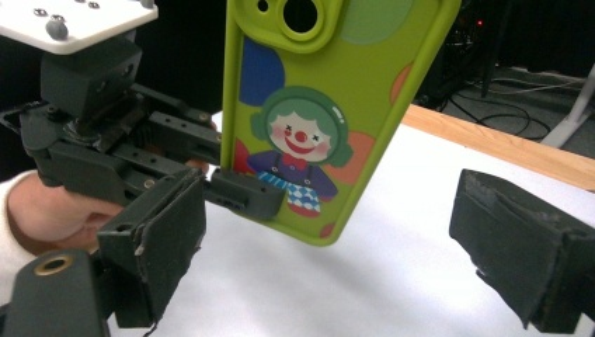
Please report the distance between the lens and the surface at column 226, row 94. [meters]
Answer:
About 0.139 m.
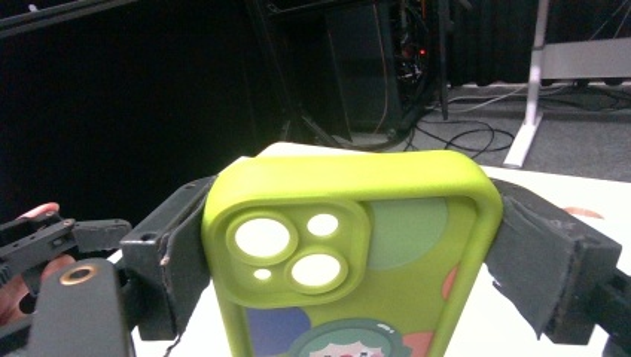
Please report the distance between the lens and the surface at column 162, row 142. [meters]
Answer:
About 1.131 m.
